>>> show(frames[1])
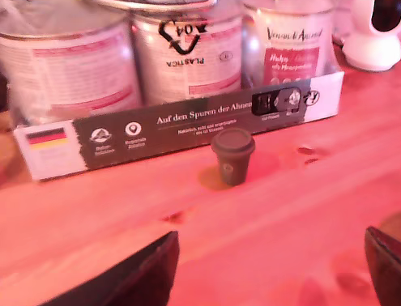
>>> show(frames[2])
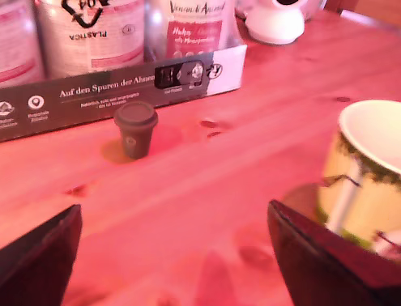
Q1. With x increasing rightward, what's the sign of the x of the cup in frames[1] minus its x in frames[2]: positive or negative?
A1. positive

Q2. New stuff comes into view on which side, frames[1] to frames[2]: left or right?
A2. right

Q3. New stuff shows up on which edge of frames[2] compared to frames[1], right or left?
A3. right

